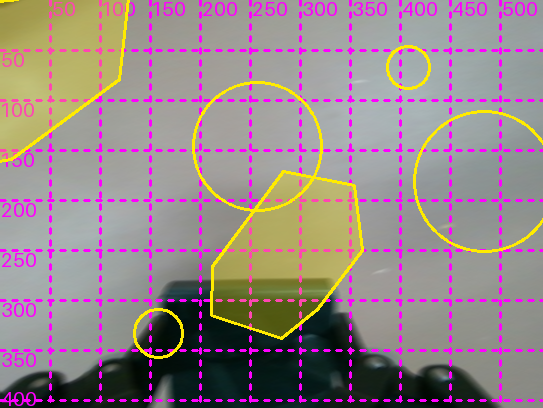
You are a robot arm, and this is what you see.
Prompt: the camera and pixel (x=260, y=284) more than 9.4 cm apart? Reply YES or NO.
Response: YES

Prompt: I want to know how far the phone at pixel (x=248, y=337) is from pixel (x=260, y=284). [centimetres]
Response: approximately 2.2 cm

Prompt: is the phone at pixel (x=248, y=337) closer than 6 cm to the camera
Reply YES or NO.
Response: NO

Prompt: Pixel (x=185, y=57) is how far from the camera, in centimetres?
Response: approximately 34.5 cm

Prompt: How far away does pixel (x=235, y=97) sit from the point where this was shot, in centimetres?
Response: approximately 34.7 cm

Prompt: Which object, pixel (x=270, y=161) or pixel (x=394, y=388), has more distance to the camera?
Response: pixel (x=270, y=161)

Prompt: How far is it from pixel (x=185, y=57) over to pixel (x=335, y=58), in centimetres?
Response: approximately 15.7 cm

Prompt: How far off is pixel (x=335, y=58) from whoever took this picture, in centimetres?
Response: approximately 33.7 cm

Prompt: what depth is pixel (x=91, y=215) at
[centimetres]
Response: approximately 37.0 cm

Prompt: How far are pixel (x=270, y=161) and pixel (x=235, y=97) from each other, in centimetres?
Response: approximately 7.6 cm

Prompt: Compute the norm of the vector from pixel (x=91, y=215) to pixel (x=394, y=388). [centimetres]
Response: approximately 36.7 cm

